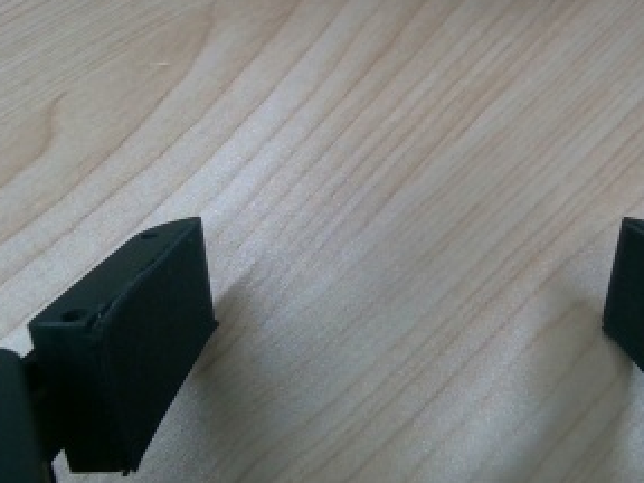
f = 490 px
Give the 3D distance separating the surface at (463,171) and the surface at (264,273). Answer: About 5.3 centimeters apart.
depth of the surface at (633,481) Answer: Somewhere near 8.3 centimeters.
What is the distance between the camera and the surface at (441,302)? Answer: 10.1 centimeters from the camera.
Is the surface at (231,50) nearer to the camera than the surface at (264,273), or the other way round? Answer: The surface at (264,273) is in front.
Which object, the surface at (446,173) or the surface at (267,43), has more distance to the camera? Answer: That would be the surface at (267,43).
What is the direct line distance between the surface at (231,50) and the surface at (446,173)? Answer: They're about 7.0 centimeters apart.
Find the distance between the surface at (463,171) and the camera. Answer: Close to 11.4 centimeters.
